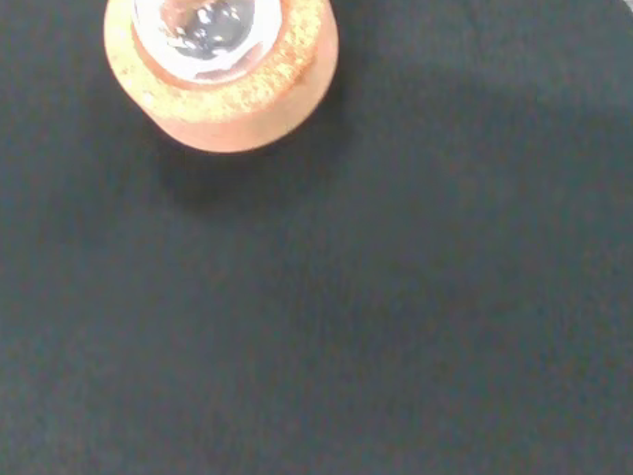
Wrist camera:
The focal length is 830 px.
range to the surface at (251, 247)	29.5 cm
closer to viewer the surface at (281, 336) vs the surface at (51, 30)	The surface at (281, 336)
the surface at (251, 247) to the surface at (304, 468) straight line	7.7 cm
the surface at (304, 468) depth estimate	27.2 cm
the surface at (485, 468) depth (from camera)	26.3 cm
